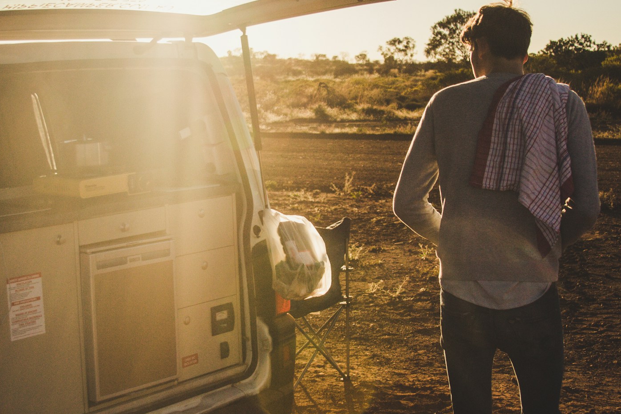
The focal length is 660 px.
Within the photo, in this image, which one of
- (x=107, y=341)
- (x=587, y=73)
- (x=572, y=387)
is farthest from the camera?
(x=587, y=73)

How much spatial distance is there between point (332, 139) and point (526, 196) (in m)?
17.4

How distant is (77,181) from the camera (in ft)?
8.12

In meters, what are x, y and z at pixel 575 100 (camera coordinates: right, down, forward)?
(0.82, -0.33, 2.08)

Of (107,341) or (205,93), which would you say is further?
(205,93)

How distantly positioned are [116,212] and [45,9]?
922mm

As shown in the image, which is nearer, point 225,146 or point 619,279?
point 225,146

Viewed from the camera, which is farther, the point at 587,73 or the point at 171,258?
the point at 587,73

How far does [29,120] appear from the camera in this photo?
3.34m

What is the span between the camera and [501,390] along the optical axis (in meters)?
3.90

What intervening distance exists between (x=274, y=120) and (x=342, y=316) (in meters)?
22.9

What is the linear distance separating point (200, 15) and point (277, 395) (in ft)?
5.71

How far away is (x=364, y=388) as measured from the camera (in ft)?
13.1

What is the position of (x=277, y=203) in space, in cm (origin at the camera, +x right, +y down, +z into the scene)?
(-50, -5, 989)

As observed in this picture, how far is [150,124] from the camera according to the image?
3295mm

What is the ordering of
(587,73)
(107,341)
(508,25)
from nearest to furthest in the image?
(508,25) < (107,341) < (587,73)

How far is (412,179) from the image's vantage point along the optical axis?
7.49 ft

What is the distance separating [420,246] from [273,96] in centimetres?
3171

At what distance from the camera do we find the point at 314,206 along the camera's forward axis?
9.52 meters

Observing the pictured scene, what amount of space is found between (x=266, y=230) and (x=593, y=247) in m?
5.26

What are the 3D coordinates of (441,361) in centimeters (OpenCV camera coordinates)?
(85, 101, 435)

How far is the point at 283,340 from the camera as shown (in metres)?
2.90

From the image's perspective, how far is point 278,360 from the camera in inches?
113
